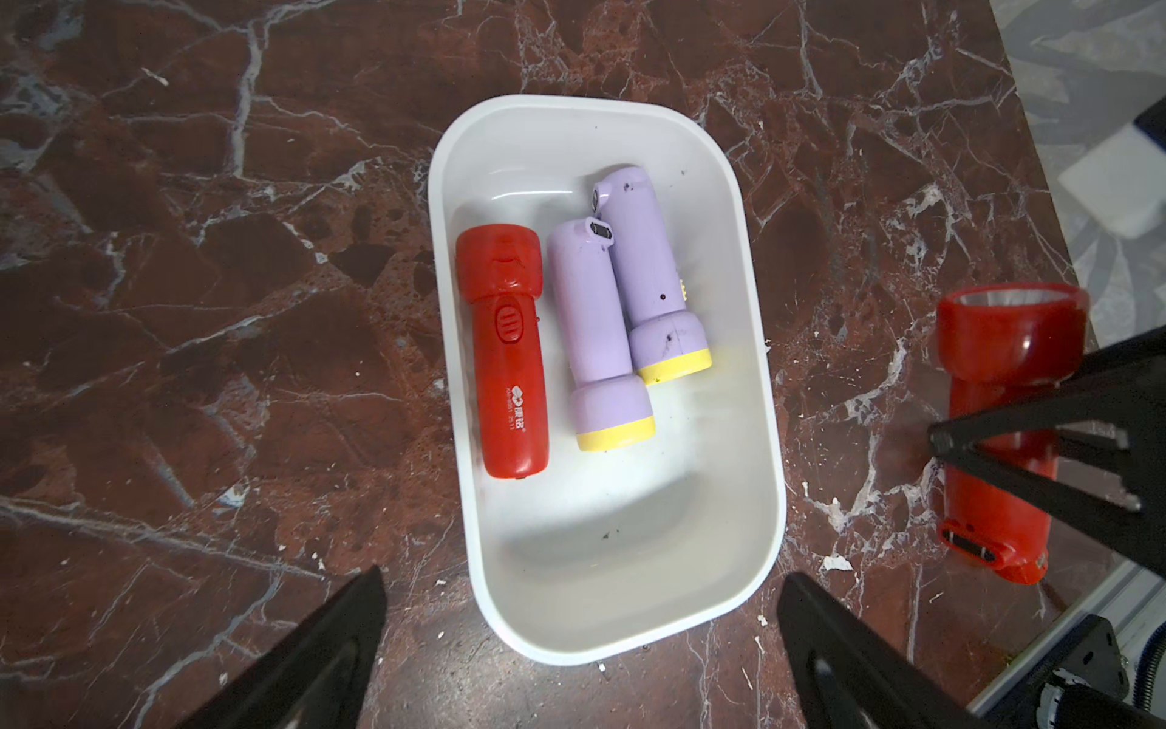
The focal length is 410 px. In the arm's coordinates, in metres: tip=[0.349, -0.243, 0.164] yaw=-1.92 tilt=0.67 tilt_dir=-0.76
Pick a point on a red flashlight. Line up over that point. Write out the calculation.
Red flashlight: at (504, 353)
Going straight down, the gripper lands at: (502, 492)
Offset right in the image: about -0.006 m
Offset up in the image: about 0.069 m
Image right, in the arm's axes = (cos(yaw), sin(yaw)) = (cos(-1.92), sin(-1.92)) = (-0.342, -0.940)
Image up, in the arm's axes = (-sin(yaw), cos(yaw)) = (0.940, -0.342)
Move = offset right * image right + offset up * image up = -0.006 * (-0.342, -0.940) + 0.069 * (0.940, -0.342) = (0.067, -0.018) m
New position = tip + move = (0.349, -0.243) + (0.067, -0.018) = (0.416, -0.261) m
Distance to move = sqrt(0.067^2 + (-0.018)^2) = 0.069 m
Lined up before the move (within 0.02 m)? 0.069 >= 0.02, so no
